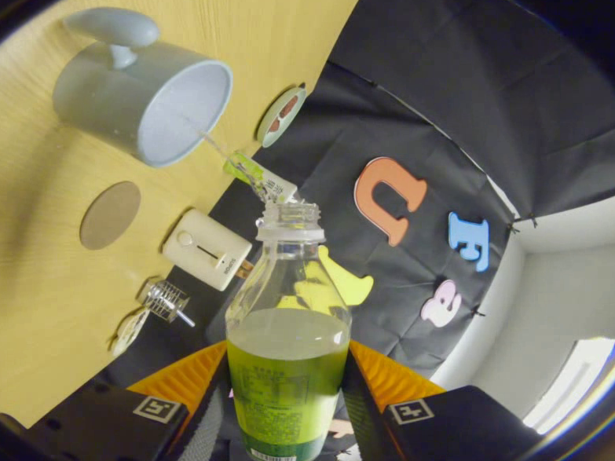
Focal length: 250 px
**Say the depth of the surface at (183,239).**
Approx. 0.450 metres

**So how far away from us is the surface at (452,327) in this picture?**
Approx. 1.040 metres

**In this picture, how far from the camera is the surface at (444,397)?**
Approx. 0.063 metres

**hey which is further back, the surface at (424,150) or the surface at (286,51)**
The surface at (424,150)

